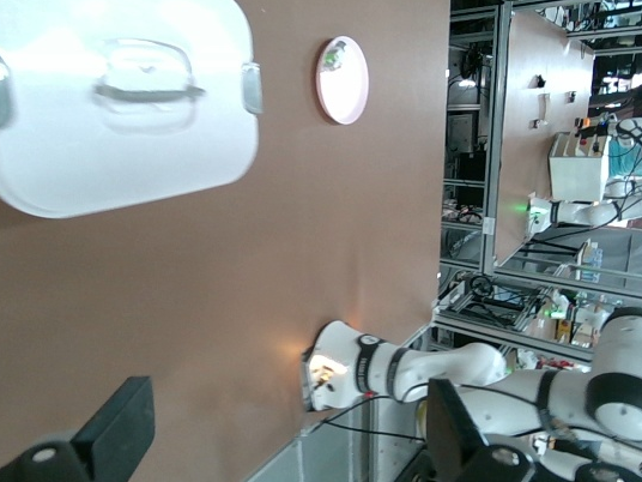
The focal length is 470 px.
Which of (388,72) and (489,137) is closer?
(388,72)

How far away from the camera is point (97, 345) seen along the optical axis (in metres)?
0.647

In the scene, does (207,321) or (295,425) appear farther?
(295,425)

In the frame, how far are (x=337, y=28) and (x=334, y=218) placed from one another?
413 millimetres

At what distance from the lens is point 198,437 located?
825 mm

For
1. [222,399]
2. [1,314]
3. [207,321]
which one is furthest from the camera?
[222,399]

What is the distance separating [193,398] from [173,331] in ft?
0.453

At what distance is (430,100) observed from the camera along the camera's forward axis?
4.540ft

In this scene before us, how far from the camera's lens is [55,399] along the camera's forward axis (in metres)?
0.610

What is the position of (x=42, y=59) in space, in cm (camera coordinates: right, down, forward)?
(-24.5, -16.0, 40.0)

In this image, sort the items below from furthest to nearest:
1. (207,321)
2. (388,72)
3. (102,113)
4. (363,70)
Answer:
(388,72) → (363,70) → (207,321) → (102,113)

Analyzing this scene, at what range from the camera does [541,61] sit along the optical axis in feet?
7.702

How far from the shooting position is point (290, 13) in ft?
2.813

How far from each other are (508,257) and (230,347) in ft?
6.105

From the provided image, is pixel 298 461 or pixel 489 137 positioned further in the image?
pixel 489 137

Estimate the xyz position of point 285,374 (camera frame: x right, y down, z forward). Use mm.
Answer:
(-76, 287, 1006)

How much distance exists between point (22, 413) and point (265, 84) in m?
0.622

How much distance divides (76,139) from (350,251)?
0.780 meters

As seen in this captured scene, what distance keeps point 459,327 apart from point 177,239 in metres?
1.329

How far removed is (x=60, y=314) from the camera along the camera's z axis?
59.9 centimetres

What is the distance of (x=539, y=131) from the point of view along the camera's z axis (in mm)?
2495

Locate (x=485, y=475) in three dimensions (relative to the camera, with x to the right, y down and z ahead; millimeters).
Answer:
(35, 50, 101)

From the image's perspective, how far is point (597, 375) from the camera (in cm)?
70.1
